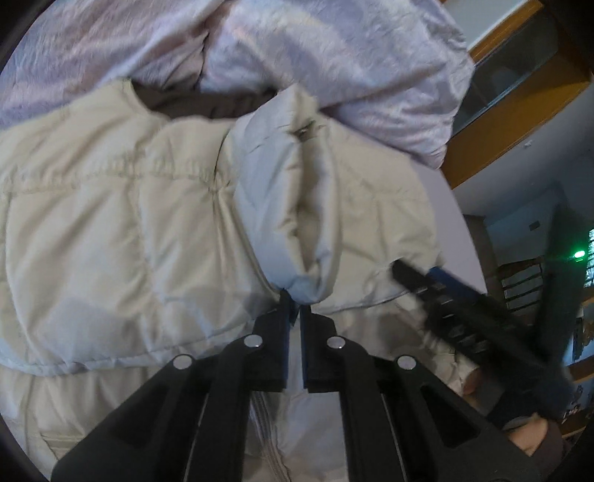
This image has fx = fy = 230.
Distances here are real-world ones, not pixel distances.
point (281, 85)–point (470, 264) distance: 47.7 cm
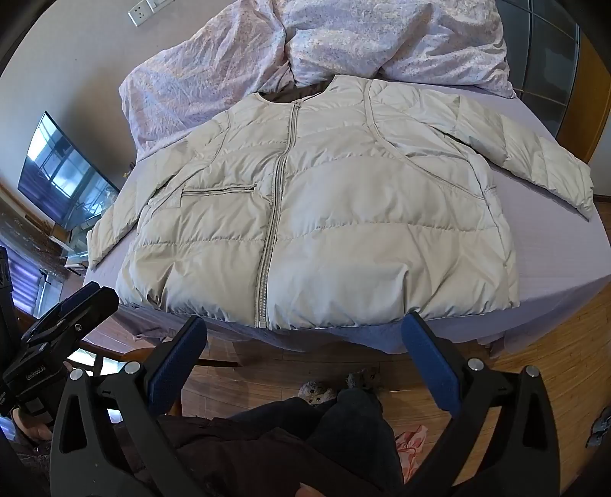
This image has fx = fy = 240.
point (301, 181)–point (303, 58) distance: 39.4 cm
